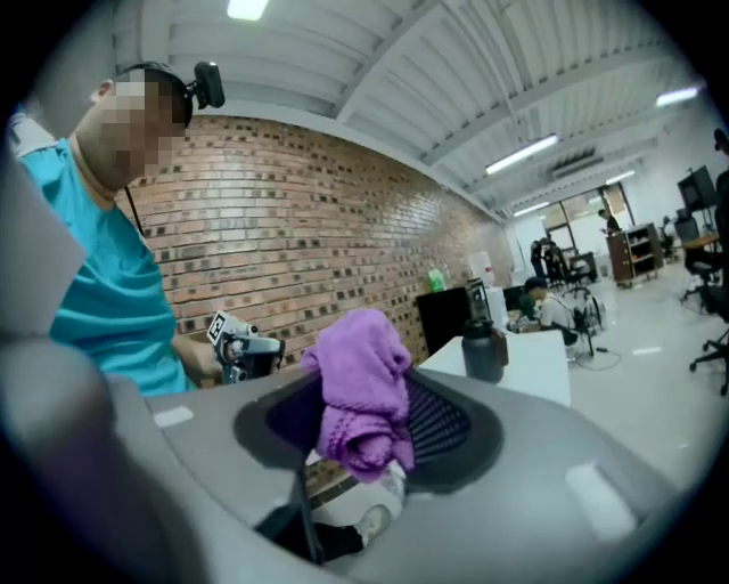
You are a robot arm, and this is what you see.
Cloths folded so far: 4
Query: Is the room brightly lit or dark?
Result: Brightly lit
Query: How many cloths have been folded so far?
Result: 4 cloths
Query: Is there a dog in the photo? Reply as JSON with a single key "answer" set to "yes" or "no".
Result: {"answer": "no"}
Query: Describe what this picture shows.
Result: A wide fisheye view of a workspace with a purple cloth held up close in front of the camera, a person in a bright blue shirt by a brick wall, and people and office furniture in the background.
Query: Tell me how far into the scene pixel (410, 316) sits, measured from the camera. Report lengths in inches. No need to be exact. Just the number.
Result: 49
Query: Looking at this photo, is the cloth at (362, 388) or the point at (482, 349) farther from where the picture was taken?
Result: point at (482, 349)
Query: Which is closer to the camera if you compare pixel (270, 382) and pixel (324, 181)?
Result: pixel (270, 382)
